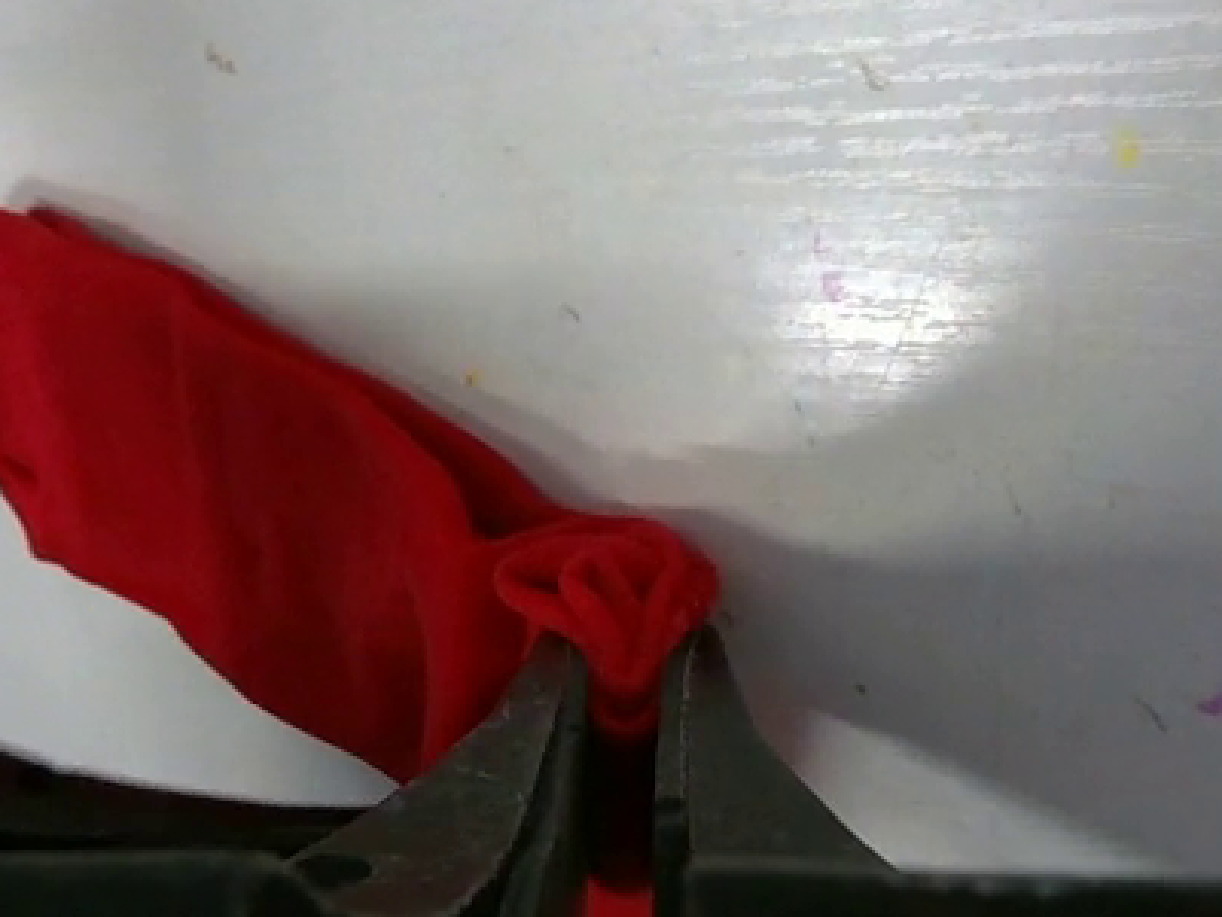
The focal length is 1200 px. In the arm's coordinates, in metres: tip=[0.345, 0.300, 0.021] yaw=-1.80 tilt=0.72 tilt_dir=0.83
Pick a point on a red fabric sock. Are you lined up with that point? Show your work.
Red fabric sock: at (327, 537)
Going straight down, the gripper lands at: (679, 617)
Offset right in the picture ≈ -0.060 m
Offset up in the picture ≈ -0.006 m (as if seen from straight overhead; perspective puts the point's pixel above the landing spot)
Picture right, in the arm's axes = (cos(yaw), sin(yaw)) = (cos(-1.80), sin(-1.80)) = (-0.227, -0.974)
Picture up, in the arm's axes = (-sin(yaw), cos(yaw)) = (0.974, -0.227)
Move = offset right · picture right + offset up · picture up = -0.060 · (-0.227, -0.974) + (-0.006) · (0.974, -0.227) = (0.008, 0.060) m
New position = tip + move = (0.345, 0.300) + (0.008, 0.060) = (0.353, 0.360) m
Length of the move = √(0.008² + 0.060²) = 0.061 m
Lined up (within 0.02 m)? 0.061 ≥ 0.02, so no
